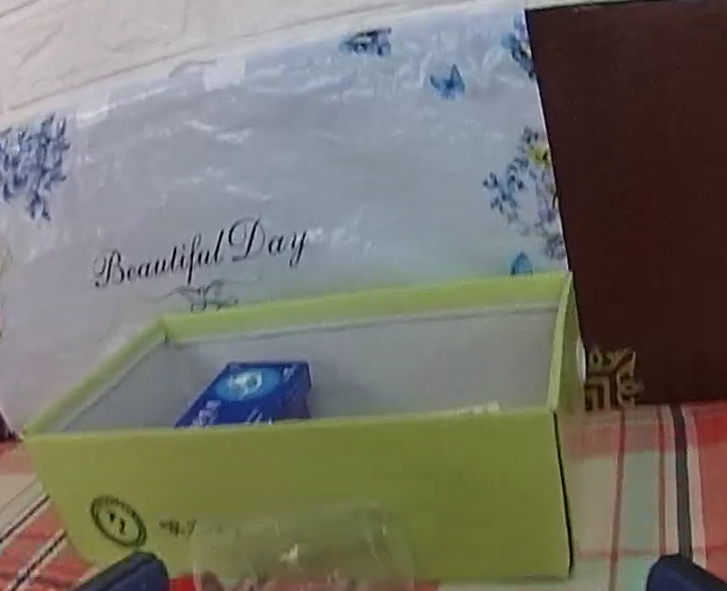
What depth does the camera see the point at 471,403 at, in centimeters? 45.0cm.
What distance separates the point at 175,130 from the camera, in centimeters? 47.0cm.
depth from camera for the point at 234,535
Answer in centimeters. 28.8cm.
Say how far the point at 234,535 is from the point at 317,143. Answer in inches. 9.7in.
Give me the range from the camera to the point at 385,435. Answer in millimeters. 295mm.
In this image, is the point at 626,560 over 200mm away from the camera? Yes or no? Yes.
